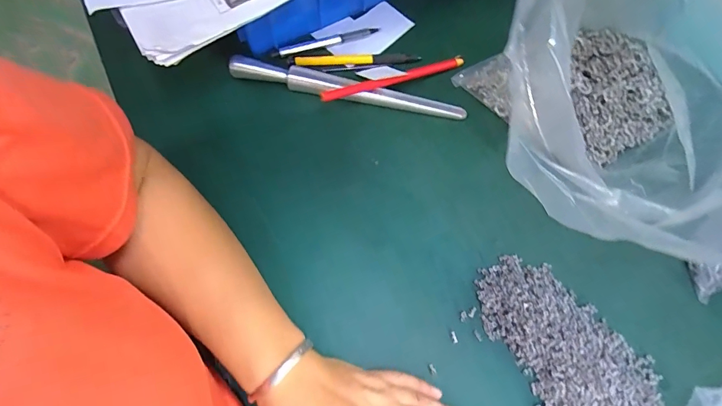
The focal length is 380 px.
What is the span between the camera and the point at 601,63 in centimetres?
38.3

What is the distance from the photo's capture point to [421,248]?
0.358 metres

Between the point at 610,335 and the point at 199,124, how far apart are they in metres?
0.424

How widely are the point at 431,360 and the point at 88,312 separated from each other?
0.246 m

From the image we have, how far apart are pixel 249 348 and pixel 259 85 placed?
0.861ft

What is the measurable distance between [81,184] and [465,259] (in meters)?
0.295

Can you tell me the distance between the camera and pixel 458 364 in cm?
31.5

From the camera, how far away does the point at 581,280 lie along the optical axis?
1.126 ft

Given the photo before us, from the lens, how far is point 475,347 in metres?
0.321

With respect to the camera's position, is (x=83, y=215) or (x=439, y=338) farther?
(x=439, y=338)

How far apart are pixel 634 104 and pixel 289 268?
0.379 metres

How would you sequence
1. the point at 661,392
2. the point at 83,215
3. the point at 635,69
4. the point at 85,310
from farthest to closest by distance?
the point at 635,69
the point at 661,392
the point at 83,215
the point at 85,310

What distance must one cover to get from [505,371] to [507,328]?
0.034 metres

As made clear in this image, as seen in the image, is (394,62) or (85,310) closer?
(85,310)

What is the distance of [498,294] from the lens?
330mm

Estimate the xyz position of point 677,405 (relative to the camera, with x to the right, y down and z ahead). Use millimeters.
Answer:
(263, 169, 315)

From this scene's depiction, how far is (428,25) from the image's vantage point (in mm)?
435

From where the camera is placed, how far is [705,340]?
0.334m

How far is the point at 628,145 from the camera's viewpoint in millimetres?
386

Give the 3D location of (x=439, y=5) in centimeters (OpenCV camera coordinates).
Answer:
(9.1, -22.8, 43.7)

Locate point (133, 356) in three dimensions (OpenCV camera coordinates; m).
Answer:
(-0.118, 0.080, 0.197)

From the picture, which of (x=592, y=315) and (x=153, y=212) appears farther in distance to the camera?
(x=592, y=315)

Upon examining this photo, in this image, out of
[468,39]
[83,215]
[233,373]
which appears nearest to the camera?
[83,215]
